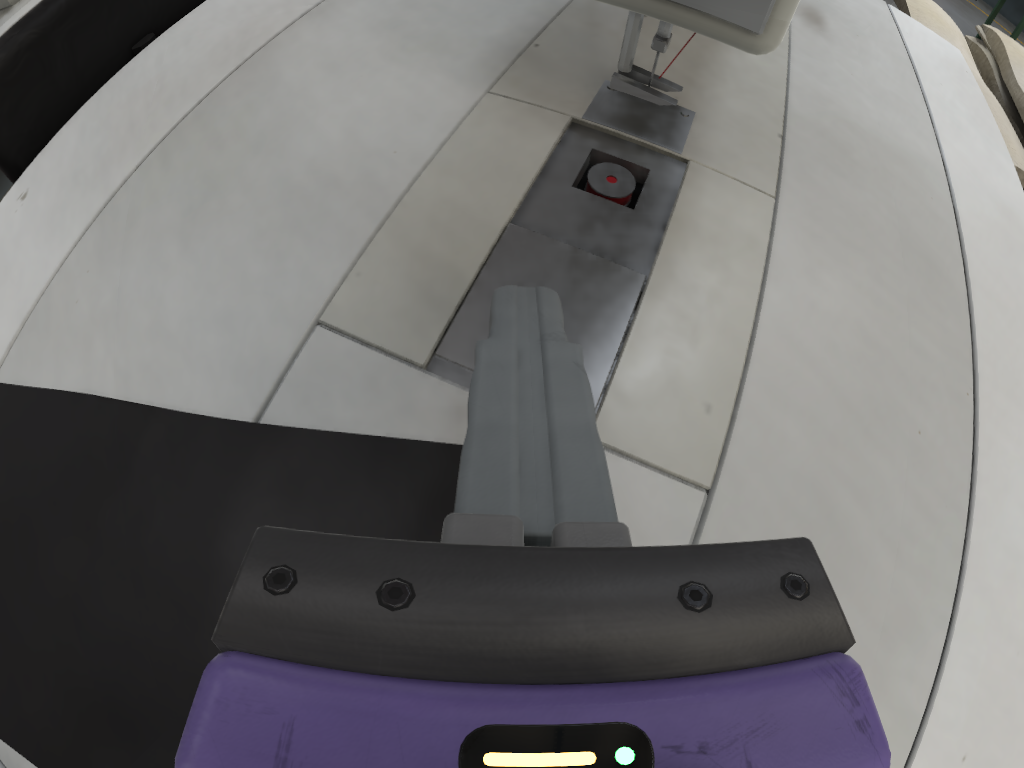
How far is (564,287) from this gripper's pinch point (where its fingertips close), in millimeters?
56

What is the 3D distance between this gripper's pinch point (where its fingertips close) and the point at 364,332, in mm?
77

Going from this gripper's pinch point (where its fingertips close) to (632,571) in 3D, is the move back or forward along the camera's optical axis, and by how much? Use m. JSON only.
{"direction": "back", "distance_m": 0.106}

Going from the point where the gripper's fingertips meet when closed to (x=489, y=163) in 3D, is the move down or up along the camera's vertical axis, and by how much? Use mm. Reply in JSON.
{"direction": "up", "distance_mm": 88}

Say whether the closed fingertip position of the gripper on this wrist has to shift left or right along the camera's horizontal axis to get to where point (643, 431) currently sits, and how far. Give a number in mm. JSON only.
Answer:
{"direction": "right", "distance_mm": 47}

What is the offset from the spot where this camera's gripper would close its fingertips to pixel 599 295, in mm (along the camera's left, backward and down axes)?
(-34, -49, -14)

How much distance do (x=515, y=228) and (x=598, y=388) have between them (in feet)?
0.280

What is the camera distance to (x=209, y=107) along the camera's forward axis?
26.5 cm

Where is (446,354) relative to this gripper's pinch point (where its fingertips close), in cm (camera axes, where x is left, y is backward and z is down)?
(3.1, -3.6, 1.3)

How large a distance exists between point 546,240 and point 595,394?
0.251 feet

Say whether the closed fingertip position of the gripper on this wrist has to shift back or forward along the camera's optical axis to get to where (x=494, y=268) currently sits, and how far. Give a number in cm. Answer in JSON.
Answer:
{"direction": "forward", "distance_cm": 5.2}

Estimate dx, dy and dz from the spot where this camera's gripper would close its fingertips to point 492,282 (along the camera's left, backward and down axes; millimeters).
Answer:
(13, -49, -19)

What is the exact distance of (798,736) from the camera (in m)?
0.039

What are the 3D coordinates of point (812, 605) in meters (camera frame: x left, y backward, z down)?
(-0.040, -0.054, 0.029)

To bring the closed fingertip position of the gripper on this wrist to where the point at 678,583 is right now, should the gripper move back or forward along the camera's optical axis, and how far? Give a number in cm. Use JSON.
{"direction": "back", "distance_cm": 10.8}

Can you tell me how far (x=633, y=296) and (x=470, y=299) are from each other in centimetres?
7.1

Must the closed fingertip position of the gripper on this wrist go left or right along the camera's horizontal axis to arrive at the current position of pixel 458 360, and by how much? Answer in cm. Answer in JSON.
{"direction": "left", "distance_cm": 2.6}

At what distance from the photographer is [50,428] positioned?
0.182 metres

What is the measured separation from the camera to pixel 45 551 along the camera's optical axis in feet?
0.523

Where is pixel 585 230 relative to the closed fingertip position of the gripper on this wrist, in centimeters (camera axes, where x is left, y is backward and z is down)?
(-3.1, -6.7, -4.9)
